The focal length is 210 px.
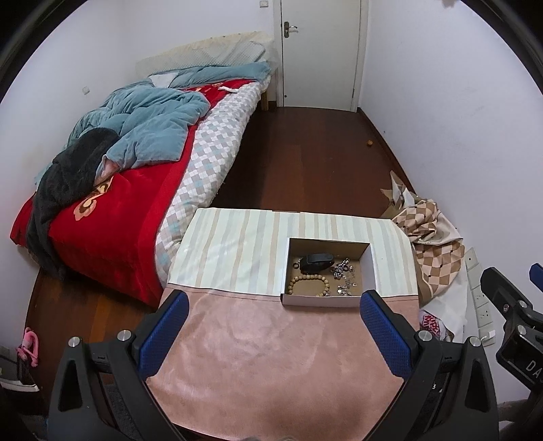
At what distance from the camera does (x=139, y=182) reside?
0.555 m

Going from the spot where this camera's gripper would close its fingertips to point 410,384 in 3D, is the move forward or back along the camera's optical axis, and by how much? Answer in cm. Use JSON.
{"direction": "back", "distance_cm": 8.9}

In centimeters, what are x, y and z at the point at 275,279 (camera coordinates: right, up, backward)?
(0.5, -10.2, -42.3)

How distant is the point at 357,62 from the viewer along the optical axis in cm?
146.7

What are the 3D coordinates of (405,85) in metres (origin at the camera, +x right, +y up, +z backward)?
(0.899, 0.981, -0.940)

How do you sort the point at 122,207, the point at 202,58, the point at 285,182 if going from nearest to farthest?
the point at 122,207, the point at 285,182, the point at 202,58

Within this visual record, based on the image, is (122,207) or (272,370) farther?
(122,207)

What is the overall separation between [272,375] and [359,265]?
29.5 centimetres

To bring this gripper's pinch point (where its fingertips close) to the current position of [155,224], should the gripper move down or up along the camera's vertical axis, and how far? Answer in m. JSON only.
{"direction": "up", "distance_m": 0.050}

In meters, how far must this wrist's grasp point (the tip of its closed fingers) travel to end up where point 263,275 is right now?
0.306

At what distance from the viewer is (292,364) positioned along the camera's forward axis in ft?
1.050

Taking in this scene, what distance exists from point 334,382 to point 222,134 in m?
0.879

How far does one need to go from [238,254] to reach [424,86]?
134.4 cm

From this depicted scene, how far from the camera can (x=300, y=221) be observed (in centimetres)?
51.2

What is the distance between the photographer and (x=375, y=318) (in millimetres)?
89

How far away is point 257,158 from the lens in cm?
139.6

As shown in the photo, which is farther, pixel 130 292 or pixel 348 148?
pixel 348 148

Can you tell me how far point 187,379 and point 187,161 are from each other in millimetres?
629

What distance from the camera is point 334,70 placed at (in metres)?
1.597

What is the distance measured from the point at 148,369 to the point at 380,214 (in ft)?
4.063

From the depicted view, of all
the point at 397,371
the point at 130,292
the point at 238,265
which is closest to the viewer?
the point at 397,371

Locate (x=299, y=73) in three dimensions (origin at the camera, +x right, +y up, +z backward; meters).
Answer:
(0.272, 1.612, -1.676)

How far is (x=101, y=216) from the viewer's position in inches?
18.67

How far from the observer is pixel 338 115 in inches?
74.52

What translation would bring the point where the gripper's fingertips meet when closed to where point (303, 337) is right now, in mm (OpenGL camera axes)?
(56, -165, -220)

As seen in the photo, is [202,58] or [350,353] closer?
[350,353]

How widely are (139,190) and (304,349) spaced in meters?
0.602
